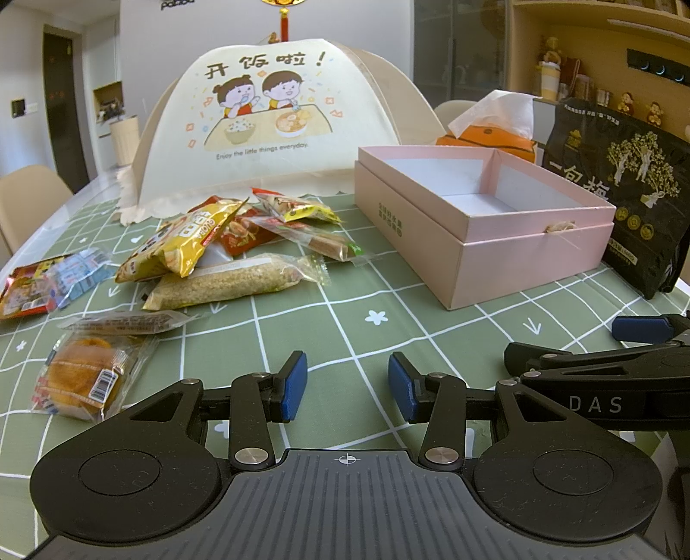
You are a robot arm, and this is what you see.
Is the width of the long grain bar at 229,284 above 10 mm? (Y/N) Y
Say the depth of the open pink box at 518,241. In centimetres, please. about 19.0 cm
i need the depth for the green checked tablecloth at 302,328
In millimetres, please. about 194 mm
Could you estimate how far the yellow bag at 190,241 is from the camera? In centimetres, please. about 18.9 cm
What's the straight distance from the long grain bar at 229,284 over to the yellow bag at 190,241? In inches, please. about 1.5 in
